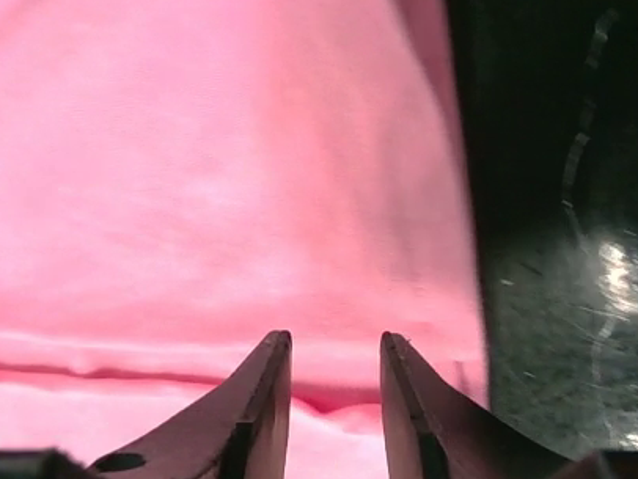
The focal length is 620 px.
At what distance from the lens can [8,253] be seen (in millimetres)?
227

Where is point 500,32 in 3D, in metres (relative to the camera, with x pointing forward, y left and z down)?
(0.140, -0.041, -0.047)

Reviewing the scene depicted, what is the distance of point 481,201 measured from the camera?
15.9cm

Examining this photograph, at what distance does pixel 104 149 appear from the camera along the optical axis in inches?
7.60

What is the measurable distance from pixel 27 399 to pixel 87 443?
1.24 inches

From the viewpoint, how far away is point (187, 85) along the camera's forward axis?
0.570ft

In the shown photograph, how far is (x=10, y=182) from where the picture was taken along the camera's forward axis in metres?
0.21

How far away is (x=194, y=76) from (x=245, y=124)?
0.063 feet

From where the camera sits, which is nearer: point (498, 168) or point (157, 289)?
point (498, 168)

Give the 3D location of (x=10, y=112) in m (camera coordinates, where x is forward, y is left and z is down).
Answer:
(0.198, 0.097, -0.040)

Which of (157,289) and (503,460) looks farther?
(157,289)

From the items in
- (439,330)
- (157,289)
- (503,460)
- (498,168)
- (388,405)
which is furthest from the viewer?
(157,289)

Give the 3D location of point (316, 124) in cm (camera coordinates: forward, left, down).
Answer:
(16.4, 0.1, -3.0)

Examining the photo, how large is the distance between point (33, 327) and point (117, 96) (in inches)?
4.22

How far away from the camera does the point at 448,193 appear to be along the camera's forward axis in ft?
0.51

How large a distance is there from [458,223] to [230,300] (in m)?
0.08

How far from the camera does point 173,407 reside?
233mm

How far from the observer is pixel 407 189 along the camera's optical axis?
0.16 m

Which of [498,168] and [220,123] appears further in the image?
[220,123]

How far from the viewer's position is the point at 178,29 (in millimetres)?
168

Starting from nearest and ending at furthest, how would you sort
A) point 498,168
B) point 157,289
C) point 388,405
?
point 388,405
point 498,168
point 157,289

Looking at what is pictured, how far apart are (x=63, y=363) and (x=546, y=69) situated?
0.21 m

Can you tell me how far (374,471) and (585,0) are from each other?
0.16 metres
